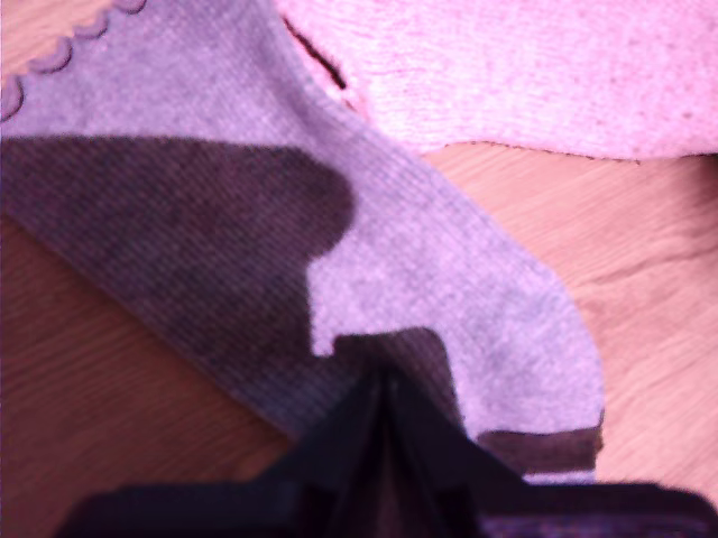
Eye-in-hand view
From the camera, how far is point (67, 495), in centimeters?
roughly 11.6cm
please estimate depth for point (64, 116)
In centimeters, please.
roughly 12.2cm
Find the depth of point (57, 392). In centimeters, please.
roughly 11.9cm
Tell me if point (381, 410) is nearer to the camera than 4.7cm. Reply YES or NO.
NO
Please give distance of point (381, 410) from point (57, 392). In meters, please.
roughly 0.076m
